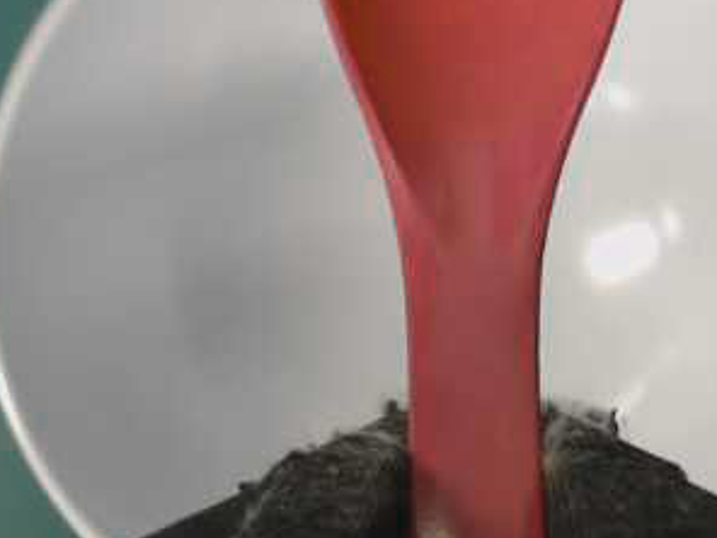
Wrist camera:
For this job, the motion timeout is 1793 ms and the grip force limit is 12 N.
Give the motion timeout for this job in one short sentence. The motion timeout is 1793 ms.
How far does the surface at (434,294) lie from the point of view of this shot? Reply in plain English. I'd estimate 15.9 cm.
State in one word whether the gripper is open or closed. Closed
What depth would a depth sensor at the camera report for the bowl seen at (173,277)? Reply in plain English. 30.2 cm from the camera.
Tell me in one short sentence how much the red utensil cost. I can't tell the red utensil's price from the photo.
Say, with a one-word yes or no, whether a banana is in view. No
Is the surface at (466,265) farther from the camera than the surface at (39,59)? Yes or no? no
